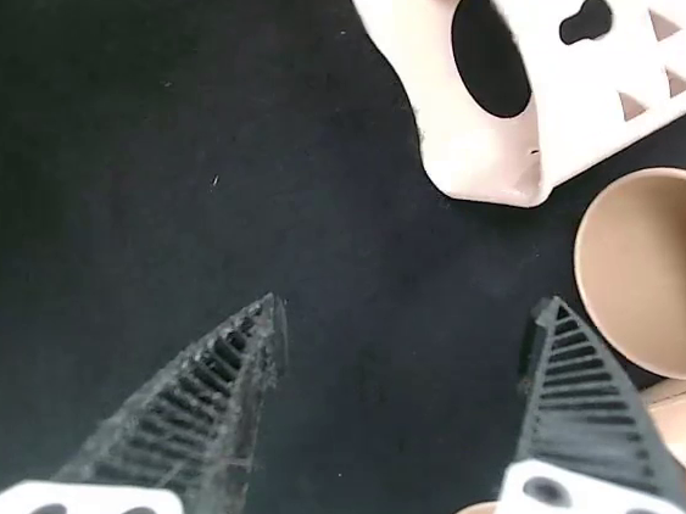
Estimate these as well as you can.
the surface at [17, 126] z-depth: 17.6 cm
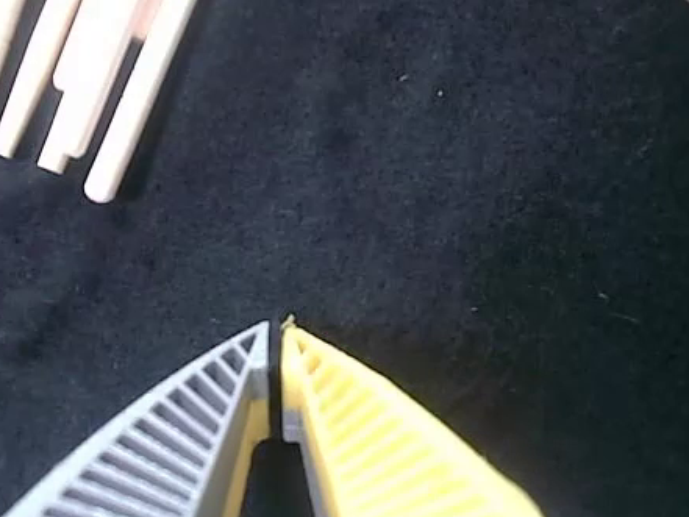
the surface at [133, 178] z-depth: 15.7 cm
